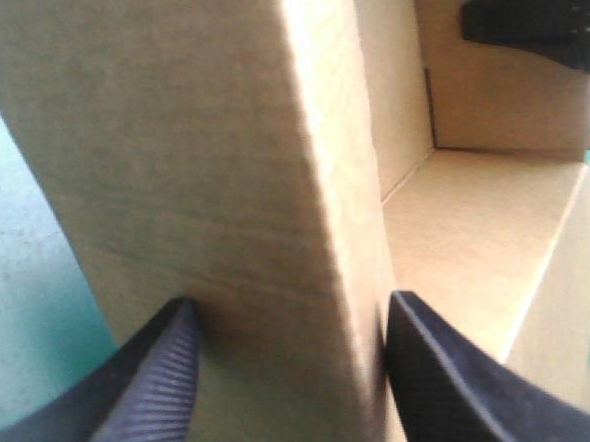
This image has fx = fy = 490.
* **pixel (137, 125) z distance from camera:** 98 millimeters
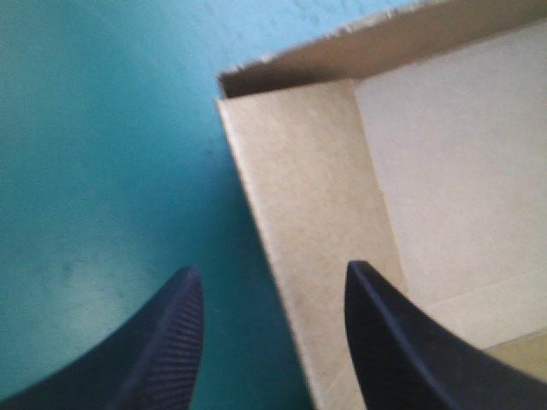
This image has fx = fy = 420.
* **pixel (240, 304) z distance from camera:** 267 millimeters
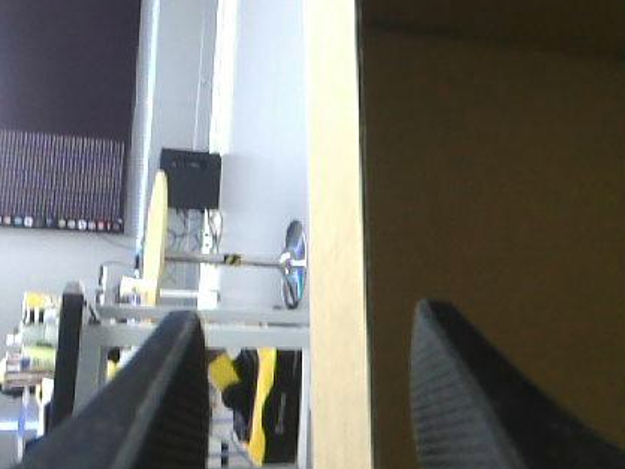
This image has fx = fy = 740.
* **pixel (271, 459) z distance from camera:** 3462 millimeters
